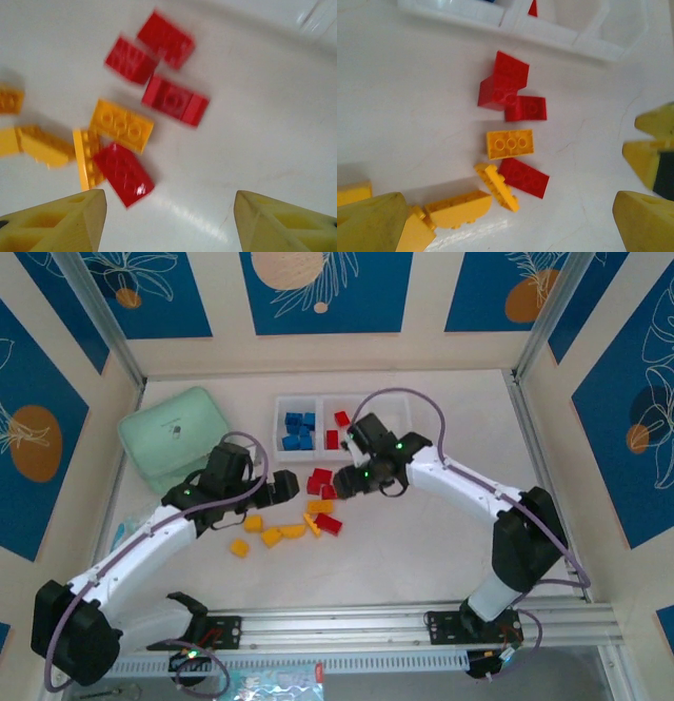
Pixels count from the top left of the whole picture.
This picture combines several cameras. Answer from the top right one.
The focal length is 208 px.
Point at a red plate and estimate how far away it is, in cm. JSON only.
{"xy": [524, 178], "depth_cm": 25.3}
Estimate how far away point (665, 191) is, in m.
0.152
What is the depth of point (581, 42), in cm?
30.2
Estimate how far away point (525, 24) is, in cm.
24.7
